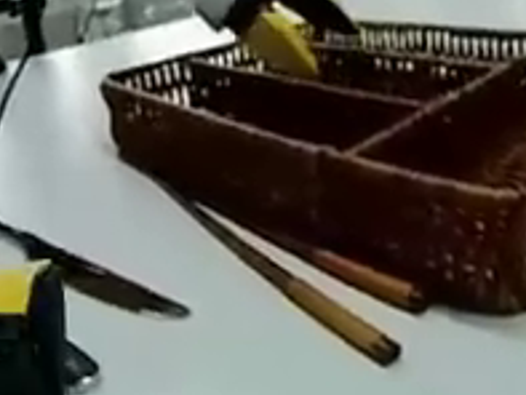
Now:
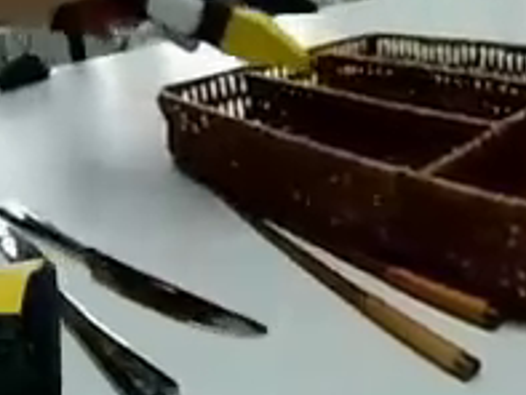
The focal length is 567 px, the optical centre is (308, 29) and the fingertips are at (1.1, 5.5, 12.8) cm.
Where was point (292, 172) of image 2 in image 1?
[225, 155]
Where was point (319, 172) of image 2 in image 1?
[250, 155]
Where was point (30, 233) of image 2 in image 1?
out of view
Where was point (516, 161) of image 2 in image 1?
[448, 141]
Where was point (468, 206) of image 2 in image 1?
[387, 185]
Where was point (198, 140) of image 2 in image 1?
[134, 126]
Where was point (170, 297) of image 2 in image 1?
[99, 280]
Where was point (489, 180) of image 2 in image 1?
[419, 161]
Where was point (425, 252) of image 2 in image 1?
[353, 234]
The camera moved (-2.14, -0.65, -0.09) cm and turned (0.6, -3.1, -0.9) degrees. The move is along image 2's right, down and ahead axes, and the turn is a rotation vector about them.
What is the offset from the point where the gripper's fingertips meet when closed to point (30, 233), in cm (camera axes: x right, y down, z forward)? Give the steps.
Same point in image 1: out of view, so can't triangulate
Estimated depth ~ 30.1 cm
Right of the camera ~ -17.1 cm
Down from the camera ~ 12.6 cm
Offset = (right, down, depth) - fingertips = (-17.1, 12.6, 30.1) - (1.1, 5.5, 12.8) = (-18.2, 7.1, 17.3) cm
Would the fingertips close on that exact spot? no
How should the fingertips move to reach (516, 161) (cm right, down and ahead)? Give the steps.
Same point in image 1: (448, 141)
Lens distortion: too large to triangulate
Estimated depth ~ 29.3 cm
Right of the camera ~ 11.5 cm
Down from the camera ~ 7.3 cm
Offset = (right, down, depth) - fingertips = (11.5, 7.3, 29.3) - (1.1, 5.5, 12.8) = (10.4, 1.8, 16.5) cm
Would the fingertips close on that exact spot? no
